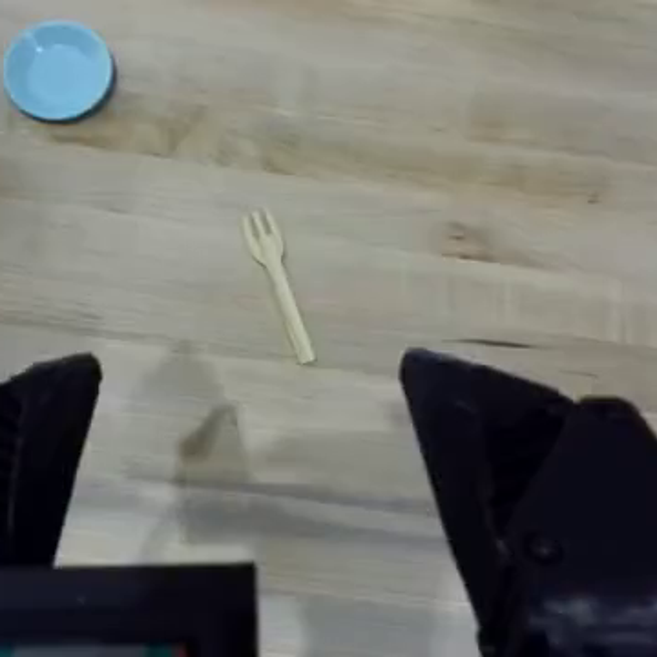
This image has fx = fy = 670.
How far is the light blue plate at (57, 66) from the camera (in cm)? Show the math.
True span ≈ 7.9 cm
Edge pixels: (4, 72), (114, 72)
Span in pixels = 114 − 4 = 110 px
Depth = focal length × true span / span in pixels = 670 × 7.9 / 110 = 48.1 cm
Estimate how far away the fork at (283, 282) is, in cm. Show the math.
True span ≈ 11.1 cm
Edge pixels: (252, 211), (315, 355)
Span in pixels = √((315 − 252)² + (355 − 211)²) = 157 px
Depth = focal length × true span / span in pixels = 670 × 11.1 / 157 = 47.4 cm
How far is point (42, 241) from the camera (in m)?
0.468
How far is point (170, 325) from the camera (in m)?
0.458
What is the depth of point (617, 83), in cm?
50.6
